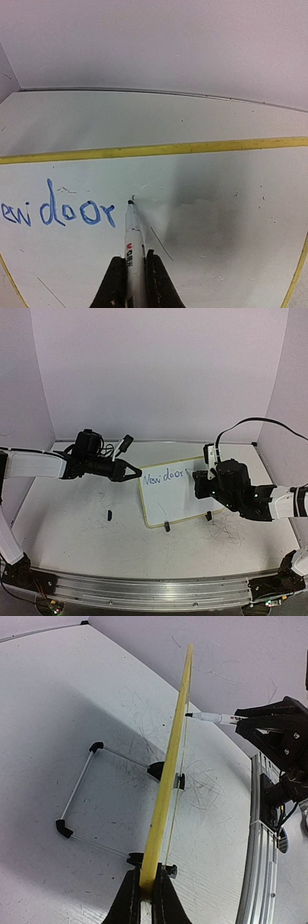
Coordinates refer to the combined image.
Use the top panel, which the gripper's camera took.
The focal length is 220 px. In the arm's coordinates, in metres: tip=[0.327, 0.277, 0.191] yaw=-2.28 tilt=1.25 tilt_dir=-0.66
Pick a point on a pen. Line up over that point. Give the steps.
Pen: pixel (133, 244)
Going straight down, the gripper lands at: (161, 307)
Error right in the image: about -0.002 m
Error up in the image: about 0.011 m
Image right, in the arm's axes = (cos(yaw), sin(yaw)) = (cos(-2.28), sin(-2.28)) = (-0.651, -0.759)
Image up, in the arm's axes = (-sin(yaw), cos(yaw)) = (0.759, -0.651)
Move = error right * image right + error up * image up = -0.002 * (-0.651, -0.759) + 0.011 * (0.759, -0.651) = (0.010, -0.006) m
Goal = tip + move = (0.327, 0.277) + (0.010, -0.006) = (0.337, 0.271) m
Length of the move = sqrt(0.010^2 + (-0.006)^2) = 0.012 m
Lined up to begin with (within 0.02 m)? 0.012 < 0.02, so yes
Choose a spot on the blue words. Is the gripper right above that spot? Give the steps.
Blue words: pixel (53, 212)
Going straight down, the gripper lands at: (161, 307)
Error right in the image: about -0.072 m
Error up in the image: about 0.055 m
Image right, in the arm's axes = (cos(yaw), sin(yaw)) = (cos(-2.28), sin(-2.28)) = (-0.651, -0.759)
Image up, in the arm's axes = (-sin(yaw), cos(yaw)) = (0.759, -0.651)
Move = error right * image right + error up * image up = -0.072 * (-0.651, -0.759) + 0.055 * (0.759, -0.651) = (0.089, 0.019) m
Goal = tip + move = (0.327, 0.277) + (0.089, 0.019) = (0.416, 0.296) m
Length of the move = sqrt(0.089^2 + 0.019^2) = 0.091 m
Lined up (within 0.02 m)? 0.091 >= 0.02, so no
